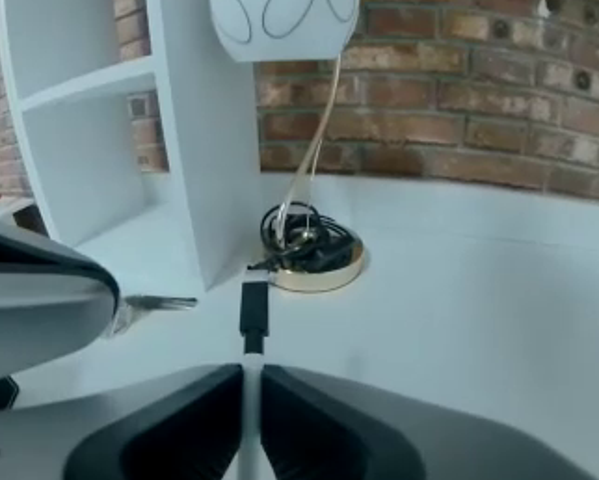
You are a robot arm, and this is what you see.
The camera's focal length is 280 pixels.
In terms of distance to the camera, which is greater: point (181, 41) or point (486, 244)?
Answer:
point (486, 244)
Estimate how far from the lens point (205, 378) is.
Answer:
approximately 7.8 cm
What's the range from the camera to point (38, 371)?
Answer:
approximately 19.1 cm
How far does point (445, 10) lie from the point of view of this shot?
Answer:
approximately 35.1 cm
between point (56, 281) and point (479, 281) which is further from camera
Answer:
point (479, 281)
